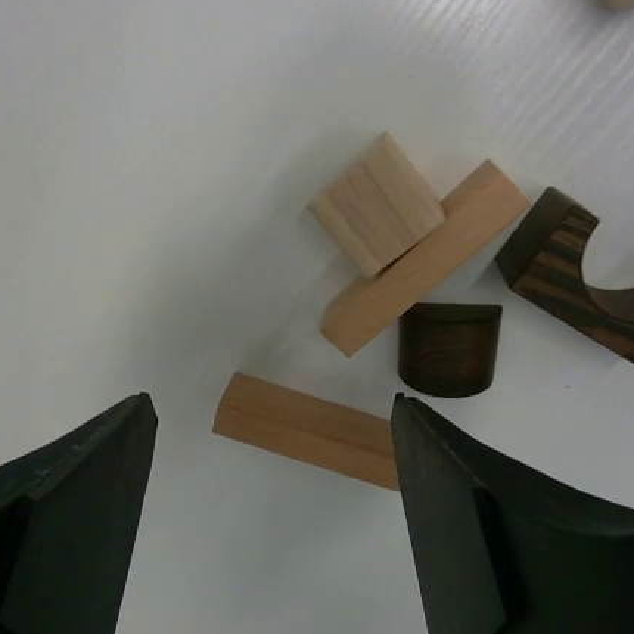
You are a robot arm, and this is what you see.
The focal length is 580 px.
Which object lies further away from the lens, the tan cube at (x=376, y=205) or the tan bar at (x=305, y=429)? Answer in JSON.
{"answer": "tan bar"}

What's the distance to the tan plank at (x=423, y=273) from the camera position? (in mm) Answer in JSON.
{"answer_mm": 178}

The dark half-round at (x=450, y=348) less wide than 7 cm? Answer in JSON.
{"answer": true}

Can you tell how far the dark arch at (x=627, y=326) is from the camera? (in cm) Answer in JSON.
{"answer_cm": 16.9}

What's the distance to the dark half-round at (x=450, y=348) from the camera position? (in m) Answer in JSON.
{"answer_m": 0.195}

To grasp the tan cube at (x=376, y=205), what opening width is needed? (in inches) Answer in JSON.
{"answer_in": 1.2}

